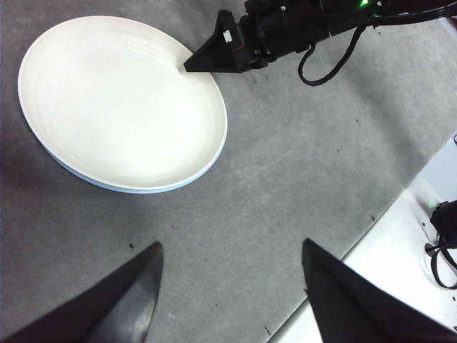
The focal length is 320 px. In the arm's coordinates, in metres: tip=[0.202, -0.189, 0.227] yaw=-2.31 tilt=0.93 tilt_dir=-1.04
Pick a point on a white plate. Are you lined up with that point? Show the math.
White plate: at (117, 100)
Where the gripper would land if it went straight down: (150, 312)
Offset right in the image ≈ -0.064 m
Offset up in the image ≈ 0.203 m
Image right, in the arm's axes = (cos(yaw), sin(yaw)) = (cos(-2.31), sin(-2.31)) = (-0.674, -0.739)
Image up, in the arm's axes = (-sin(yaw), cos(yaw)) = (0.739, -0.674)
Move = offset right × image right + offset up × image up = -0.064 × (-0.674, -0.739) + 0.203 × (0.739, -0.674) = (0.193, -0.090) m
Target = tip + move = (0.202, -0.189) + (0.193, -0.090) = (0.395, -0.279) m
Distance to move = √(0.193² + (-0.090)²) = 0.213 m
Lined up (within 0.02 m)? 0.213 ≥ 0.02, so no
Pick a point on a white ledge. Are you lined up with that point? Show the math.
White ledge: at (400, 264)
Where the gripper would land if it went straight down: (150, 312)
Offset right in the image ≈ 0.327 m
Offset up in the image ≈ 0.072 m
Image right, in the arm's axes = (cos(yaw), sin(yaw)) = (cos(-2.31), sin(-2.31)) = (-0.674, -0.739)
Image up, in the arm's axes = (-sin(yaw), cos(yaw)) = (0.739, -0.674)
Move = offset right × image right + offset up × image up = 0.327 × (-0.674, -0.739) + 0.072 × (0.739, -0.674) = (-0.167, -0.290) m
Target = tip + move = (0.202, -0.189) + (-0.167, -0.290) = (0.035, -0.479) m
Distance to move = √((-0.167)² + (-0.290)²) = 0.335 m
Lined up (within 0.02 m)? 0.335 ≥ 0.02, so no
